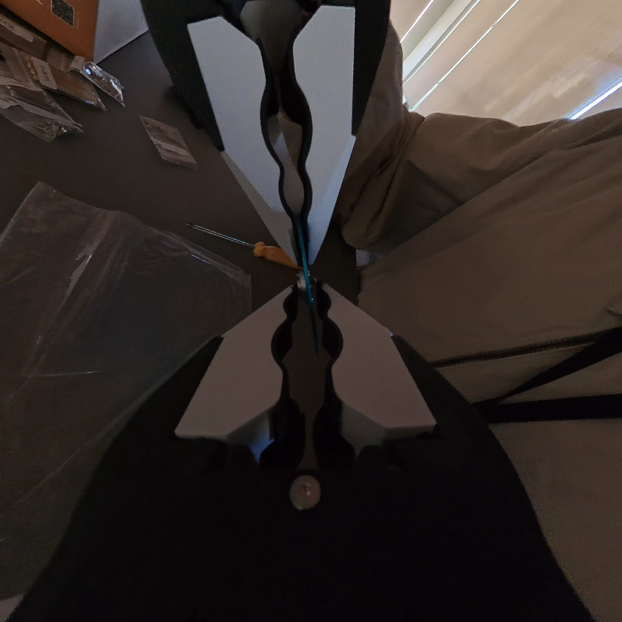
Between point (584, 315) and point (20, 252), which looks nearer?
point (20, 252)

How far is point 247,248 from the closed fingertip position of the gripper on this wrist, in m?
0.173

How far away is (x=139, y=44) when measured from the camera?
1.102 feet

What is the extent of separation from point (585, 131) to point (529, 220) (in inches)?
4.21

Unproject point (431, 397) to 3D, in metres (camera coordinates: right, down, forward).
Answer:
(0.034, 0.024, 0.073)

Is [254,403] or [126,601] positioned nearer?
[126,601]

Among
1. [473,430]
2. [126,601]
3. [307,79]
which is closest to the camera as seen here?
[126,601]

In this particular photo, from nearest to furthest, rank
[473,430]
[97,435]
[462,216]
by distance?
[473,430], [97,435], [462,216]

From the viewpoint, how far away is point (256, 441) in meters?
0.069

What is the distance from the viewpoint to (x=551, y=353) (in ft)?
0.709

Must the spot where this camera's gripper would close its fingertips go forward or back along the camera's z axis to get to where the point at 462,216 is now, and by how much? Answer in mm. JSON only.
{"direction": "forward", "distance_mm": 169}

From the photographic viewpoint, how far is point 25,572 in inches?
4.56

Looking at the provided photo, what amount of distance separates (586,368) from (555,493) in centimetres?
9.4

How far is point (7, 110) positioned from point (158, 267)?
0.491ft

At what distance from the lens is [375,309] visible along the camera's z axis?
0.370 meters

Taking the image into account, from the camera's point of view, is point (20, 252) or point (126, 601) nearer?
point (126, 601)

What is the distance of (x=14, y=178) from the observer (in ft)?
0.590

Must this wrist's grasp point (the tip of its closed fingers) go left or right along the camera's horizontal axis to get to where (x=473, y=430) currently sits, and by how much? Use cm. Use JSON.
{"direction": "right", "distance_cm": 4.0}

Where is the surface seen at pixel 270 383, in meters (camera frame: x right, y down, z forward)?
(-0.012, 0.021, 0.077)

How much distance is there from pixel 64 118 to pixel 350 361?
1.036ft

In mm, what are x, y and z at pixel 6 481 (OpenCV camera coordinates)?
(-144, 81, 123)

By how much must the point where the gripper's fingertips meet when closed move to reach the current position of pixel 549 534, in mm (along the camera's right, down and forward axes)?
(164, 168, 26)

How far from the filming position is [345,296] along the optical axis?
0.389 meters

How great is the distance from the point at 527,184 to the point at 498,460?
342 mm

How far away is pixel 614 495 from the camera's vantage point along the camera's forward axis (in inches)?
6.37

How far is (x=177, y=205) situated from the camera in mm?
260

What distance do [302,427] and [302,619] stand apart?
0.214 meters
